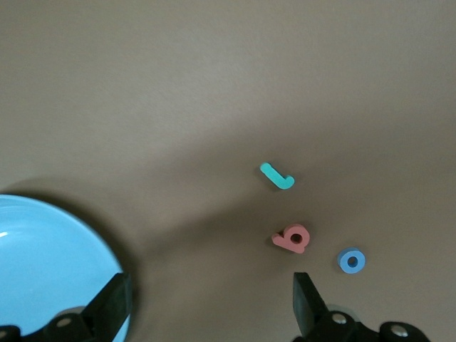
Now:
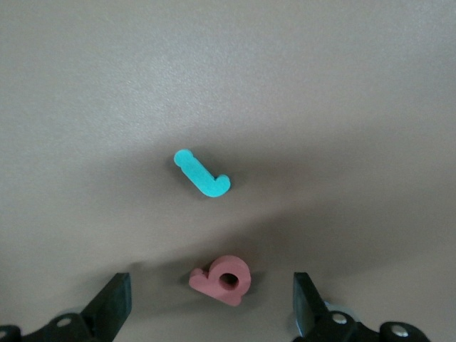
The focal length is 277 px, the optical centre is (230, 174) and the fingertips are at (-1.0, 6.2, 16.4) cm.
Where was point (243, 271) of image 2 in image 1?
[304, 232]
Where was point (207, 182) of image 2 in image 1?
[281, 181]
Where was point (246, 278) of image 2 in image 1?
[306, 236]
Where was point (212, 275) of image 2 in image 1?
[286, 235]
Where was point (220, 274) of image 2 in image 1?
[291, 234]
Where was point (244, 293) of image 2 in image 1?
[305, 245]
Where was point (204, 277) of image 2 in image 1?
[281, 237]
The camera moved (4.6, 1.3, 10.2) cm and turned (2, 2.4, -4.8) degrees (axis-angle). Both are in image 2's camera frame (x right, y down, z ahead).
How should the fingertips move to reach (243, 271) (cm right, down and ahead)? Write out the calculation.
Match in image 1: (304, 232)
Lens distortion: small
Corrected for the turn = (304, 232) rotated by (-2, -2.4, 4.8) degrees = (287, 247)
Disparity in x = 287 - 243 = 44 px
Pixels from centre = 287 - 230 = 57 px
Depth = (focal length · move right - pixels from centre · move ahead) / disparity = (277 · 4.6 - 57 · 10.2) / 44 = (1274.2 - 581.4) / 44 = 692.8 / 44 = 15.7 cm
Right of the camera = (x - centre x) · depth / focal length = (243 - 230) · 15.7 / 277 = 0.7 cm
Down from the camera = (y - centre y) · depth / focal length = (271 - 174) · 15.7 / 277 = 5.5 cm
Offset = (right, down, depth) - fingertips = (0.7, 5.5, 15.7) - (-1.0, 6.2, 16.4) = (1.7, -0.7, -0.7) cm
Is that point where the fingertips would close? yes
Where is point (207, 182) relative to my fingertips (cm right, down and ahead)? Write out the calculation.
Match in image 1: (281, 181)
Lens distortion: small
Corrected for the turn = (281, 181) rotated by (-2, -2.4, 4.8) degrees = (268, 194)
Disparity in x = 268 - 207 = 61 px
Pixels from centre = 268 - 230 = 38 px
Depth = (focal length · move right - pixels from centre · move ahead) / disparity = (277 · 4.6 - 38 · 10.2) / 61 = (1274.2 - 387.6) / 61 = 886.6 / 61 = 14.5 cm
Right of the camera = (x - centre x) · depth / focal length = (207 - 230) · 14.5 / 277 = -1.2 cm
Down from the camera = (y - centre y) · depth / focal length = (182 - 174) · 14.5 / 277 = 0.4 cm
Offset = (right, down, depth) - fingertips = (-1.2, 0.4, 14.5) - (-1.0, 6.2, 16.4) = (-0.2, -5.8, -1.9) cm
Is that point where the fingertips would close? no
